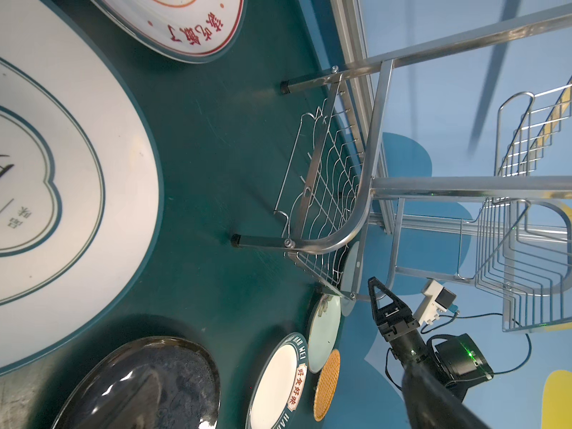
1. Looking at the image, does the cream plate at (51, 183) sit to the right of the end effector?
No.
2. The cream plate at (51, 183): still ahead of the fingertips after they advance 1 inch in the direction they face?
Yes.
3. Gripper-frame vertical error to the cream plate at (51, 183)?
4.6 cm up.
